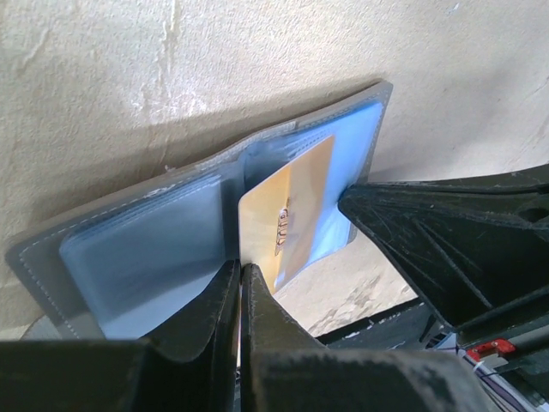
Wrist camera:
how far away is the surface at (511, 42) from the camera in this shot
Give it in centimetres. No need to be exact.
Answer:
Somewhere near 21 centimetres.
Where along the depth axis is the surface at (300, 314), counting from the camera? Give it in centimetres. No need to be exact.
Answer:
Somewhere near 26 centimetres.
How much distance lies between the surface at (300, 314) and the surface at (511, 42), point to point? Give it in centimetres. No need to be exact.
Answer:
The distance is about 21 centimetres.
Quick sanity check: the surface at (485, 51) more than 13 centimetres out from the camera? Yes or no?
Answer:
Yes.
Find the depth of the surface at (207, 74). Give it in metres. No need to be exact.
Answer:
Close to 0.12 metres.
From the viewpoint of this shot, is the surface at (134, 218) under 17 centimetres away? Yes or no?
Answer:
Yes.
